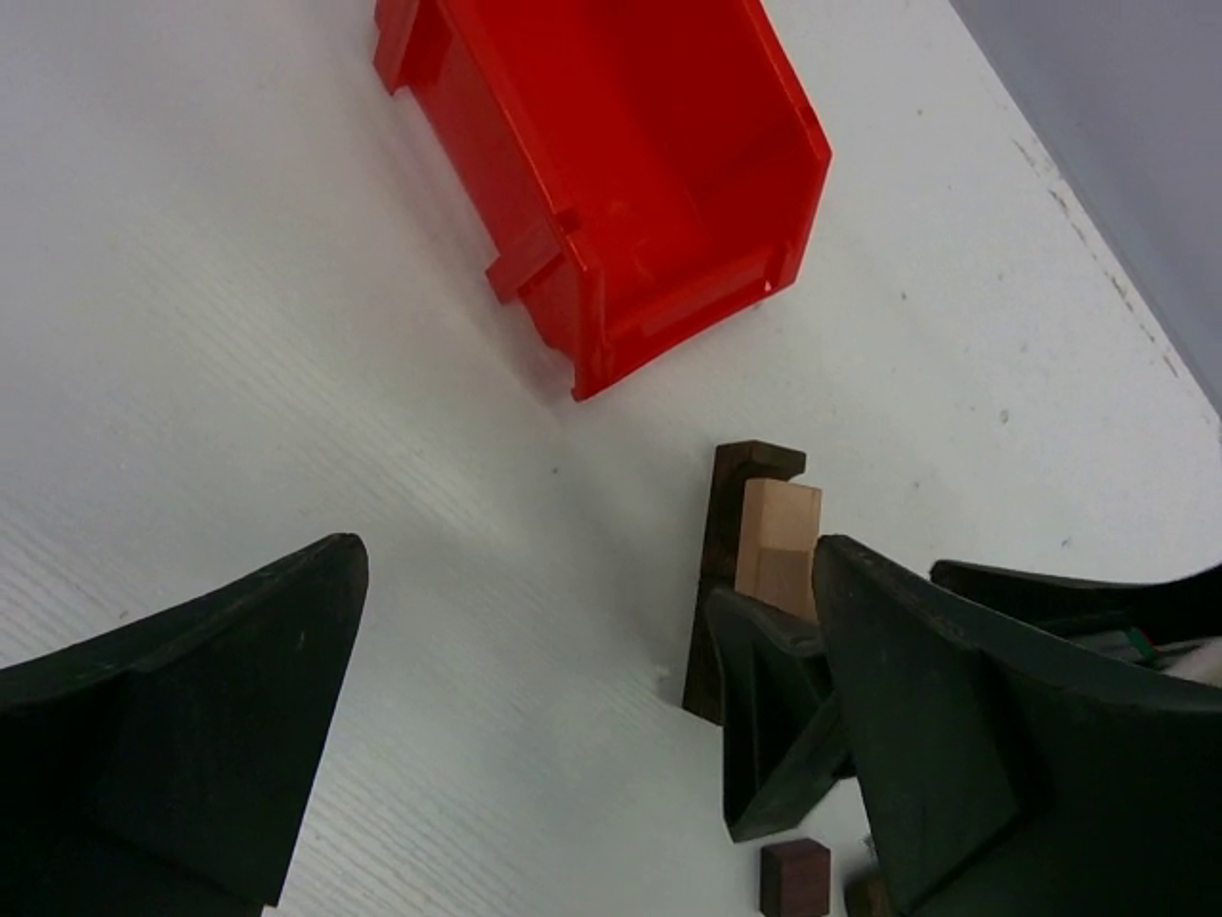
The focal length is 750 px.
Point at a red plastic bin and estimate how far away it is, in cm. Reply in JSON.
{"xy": [638, 151], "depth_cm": 34.0}
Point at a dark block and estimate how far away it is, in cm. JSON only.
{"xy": [795, 870], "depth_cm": 34.1}
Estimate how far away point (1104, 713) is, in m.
0.060
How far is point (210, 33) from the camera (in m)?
0.265
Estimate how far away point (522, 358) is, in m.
0.308
